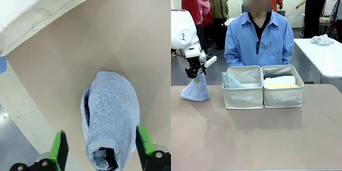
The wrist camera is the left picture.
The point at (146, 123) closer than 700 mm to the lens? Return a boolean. true
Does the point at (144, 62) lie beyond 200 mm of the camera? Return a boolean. true
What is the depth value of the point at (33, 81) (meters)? Approximately 0.308 m.
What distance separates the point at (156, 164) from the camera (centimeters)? Looks like 8.4 cm.
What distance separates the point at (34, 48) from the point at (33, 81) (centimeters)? 6.7 cm
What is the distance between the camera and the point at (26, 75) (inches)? 12.0 in from the camera.
